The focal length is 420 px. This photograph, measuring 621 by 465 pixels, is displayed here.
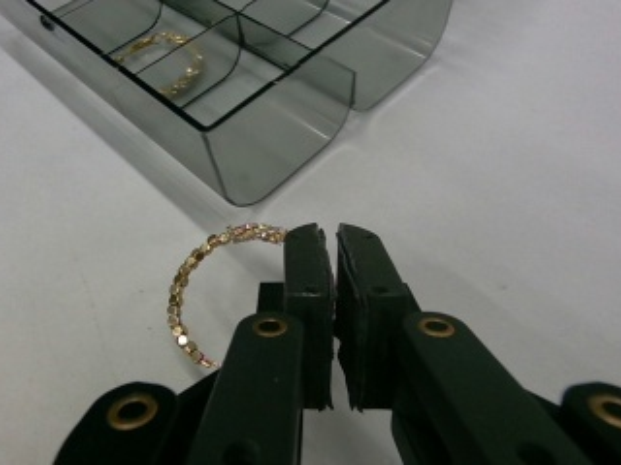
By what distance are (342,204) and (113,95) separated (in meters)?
0.094

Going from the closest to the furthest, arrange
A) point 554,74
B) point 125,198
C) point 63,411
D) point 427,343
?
point 427,343 < point 63,411 < point 125,198 < point 554,74

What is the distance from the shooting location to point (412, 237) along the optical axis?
13.9 centimetres

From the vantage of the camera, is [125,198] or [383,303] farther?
[125,198]

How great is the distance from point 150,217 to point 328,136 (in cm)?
7.1

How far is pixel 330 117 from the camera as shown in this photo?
0.492 feet

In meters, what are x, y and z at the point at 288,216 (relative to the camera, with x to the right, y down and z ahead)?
(-0.008, -0.006, 0.145)

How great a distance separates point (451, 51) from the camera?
0.189 m

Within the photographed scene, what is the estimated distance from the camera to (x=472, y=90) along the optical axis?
0.573 ft

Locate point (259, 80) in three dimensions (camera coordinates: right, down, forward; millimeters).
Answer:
(-22, -65, 177)

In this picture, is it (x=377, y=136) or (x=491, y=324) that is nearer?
(x=491, y=324)

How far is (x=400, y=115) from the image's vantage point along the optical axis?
16.9 centimetres

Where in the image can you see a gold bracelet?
[198, 281]

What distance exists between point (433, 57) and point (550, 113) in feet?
0.176

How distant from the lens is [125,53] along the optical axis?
193mm

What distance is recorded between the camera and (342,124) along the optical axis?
0.160 metres

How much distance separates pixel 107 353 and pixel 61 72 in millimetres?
146

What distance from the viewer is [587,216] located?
0.141m
